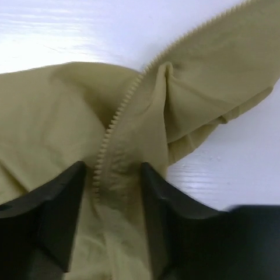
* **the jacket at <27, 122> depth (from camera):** 15.9 cm.
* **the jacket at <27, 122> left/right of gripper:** Left.
